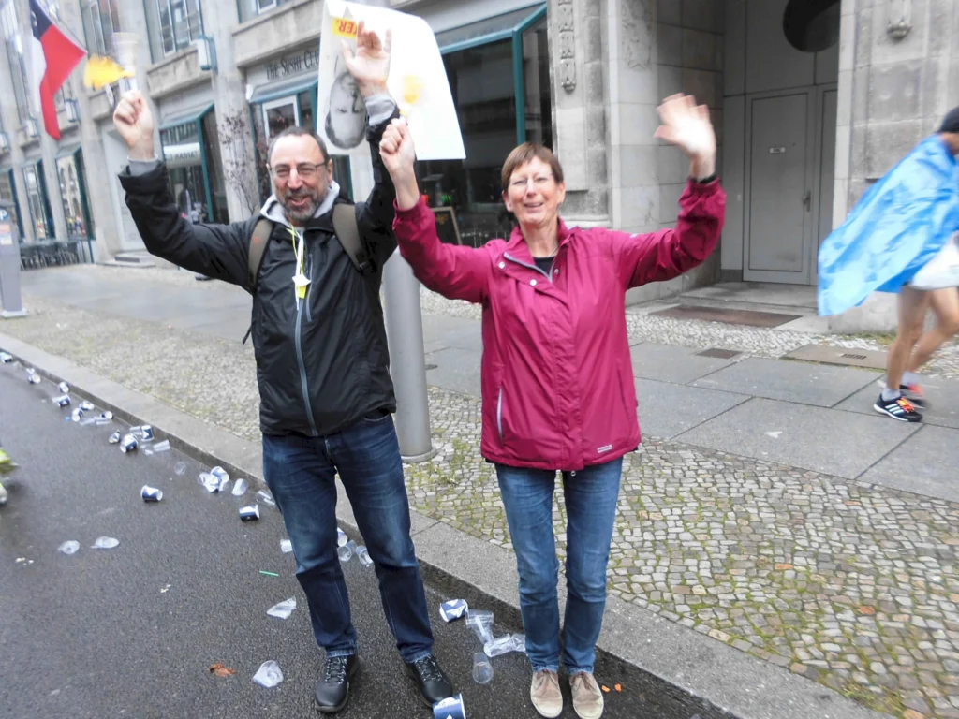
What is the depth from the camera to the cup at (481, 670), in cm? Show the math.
Edge pixels: (482, 653), (482, 684)
True size parallel to the image plane ~ 10.4 cm
Size in pixels = 684 - 653 = 31 px
Focal length ~ 720 px
Distance from the camera = focal length * true size / size in pixels = 720 * 10.4 / 31 = 241.5 cm
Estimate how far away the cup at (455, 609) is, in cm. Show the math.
Edge pixels: (438, 610), (468, 610)
True size parallel to the image plane ~ 11.1 cm
Size in pixels = 468 - 438 = 30 px
Distance from the camera = focal length * true size / size in pixels = 720 * 11.1 / 30 = 266.4 cm
